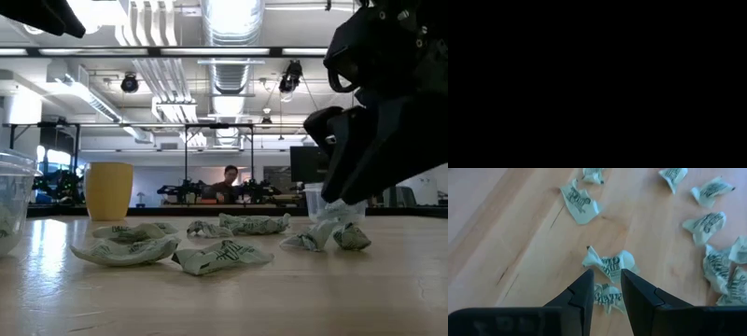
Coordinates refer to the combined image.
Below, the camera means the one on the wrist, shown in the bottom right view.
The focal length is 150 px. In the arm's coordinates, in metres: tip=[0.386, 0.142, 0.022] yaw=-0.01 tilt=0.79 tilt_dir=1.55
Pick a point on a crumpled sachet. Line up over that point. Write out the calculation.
Crumpled sachet: at (609, 263)
Where the gripper would land: (608, 284)
Offset right in the image ≈ 0.001 m
Offset up in the image ≈ 0.019 m
Image right, in the arm's axes = (cos(yaw), sin(yaw)) = (cos(-0.01), sin(-0.01)) = (1.000, -0.010)
Image up, in the arm's axes = (-sin(yaw), cos(yaw)) = (0.010, 1.000)
Move = offset right × image right + offset up × image up = 0.001 × (1.000, -0.010) + 0.019 × (0.010, 1.000) = (0.001, 0.019) m
Target = tip + move = (0.386, 0.142) + (0.001, 0.019) = (0.387, 0.161) m
Length of the move = √(0.001² + 0.019²) = 0.019 m
Lined up already (within 0.02 m)? 0.019 < 0.02, so yes
